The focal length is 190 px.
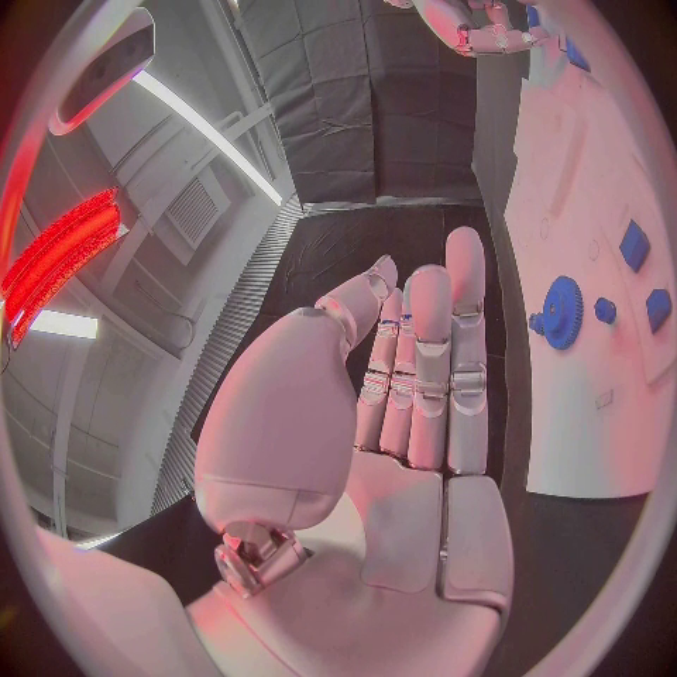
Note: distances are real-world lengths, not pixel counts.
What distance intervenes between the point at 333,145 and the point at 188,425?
177.5 cm

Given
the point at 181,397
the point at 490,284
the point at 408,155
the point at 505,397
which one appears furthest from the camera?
the point at 181,397

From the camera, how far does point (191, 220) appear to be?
1.409 m

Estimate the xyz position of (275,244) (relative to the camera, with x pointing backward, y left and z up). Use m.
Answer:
(-1.419, 0.531, 0.617)

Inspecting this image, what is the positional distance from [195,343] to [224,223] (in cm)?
115.3

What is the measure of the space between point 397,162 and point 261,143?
2.312 m

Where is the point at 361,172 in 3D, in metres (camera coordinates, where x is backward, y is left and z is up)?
(-1.074, -0.130, 0.878)

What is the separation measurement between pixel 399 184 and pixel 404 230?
30.1cm

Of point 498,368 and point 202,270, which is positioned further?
point 202,270

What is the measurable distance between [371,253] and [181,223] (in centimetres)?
179.6

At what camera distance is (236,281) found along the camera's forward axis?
141.7 centimetres

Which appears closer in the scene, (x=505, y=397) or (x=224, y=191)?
(x=505, y=397)

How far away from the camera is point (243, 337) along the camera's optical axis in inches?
43.79

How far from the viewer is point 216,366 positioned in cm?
111.8

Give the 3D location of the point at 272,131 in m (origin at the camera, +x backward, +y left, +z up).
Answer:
(-2.043, 0.990, 2.401)

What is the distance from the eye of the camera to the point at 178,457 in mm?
959

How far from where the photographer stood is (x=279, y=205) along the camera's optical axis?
1.732m

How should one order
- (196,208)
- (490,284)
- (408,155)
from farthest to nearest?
(196,208)
(408,155)
(490,284)

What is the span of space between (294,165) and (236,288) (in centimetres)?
87.2

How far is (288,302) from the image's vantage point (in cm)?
108.7

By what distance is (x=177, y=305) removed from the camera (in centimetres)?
144.5

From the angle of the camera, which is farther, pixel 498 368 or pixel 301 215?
pixel 301 215

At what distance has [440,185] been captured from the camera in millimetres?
955
